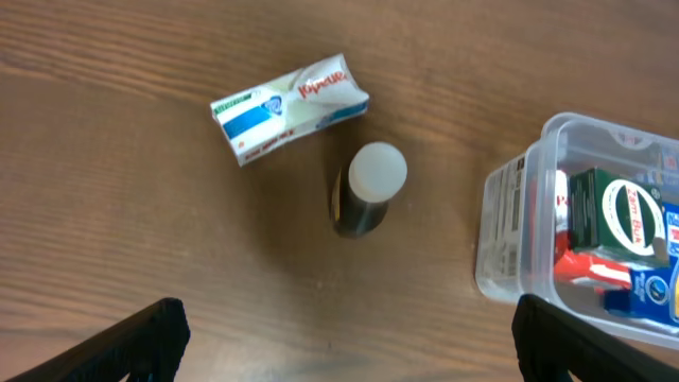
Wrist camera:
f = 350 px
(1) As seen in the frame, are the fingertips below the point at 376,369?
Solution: No.
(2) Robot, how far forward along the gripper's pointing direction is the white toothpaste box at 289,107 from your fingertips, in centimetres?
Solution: Approximately 19.9 cm.
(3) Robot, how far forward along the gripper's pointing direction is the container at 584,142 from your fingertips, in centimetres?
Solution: Approximately 15.9 cm.
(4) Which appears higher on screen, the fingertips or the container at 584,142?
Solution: The container at 584,142.
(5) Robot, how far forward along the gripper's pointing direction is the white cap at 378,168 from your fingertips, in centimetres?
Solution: Approximately 9.8 cm.
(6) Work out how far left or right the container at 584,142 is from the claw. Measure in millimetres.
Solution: Right 169 mm.
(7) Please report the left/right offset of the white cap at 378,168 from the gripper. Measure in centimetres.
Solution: Right 2.0 cm.
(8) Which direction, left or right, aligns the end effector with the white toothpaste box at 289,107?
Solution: Left.
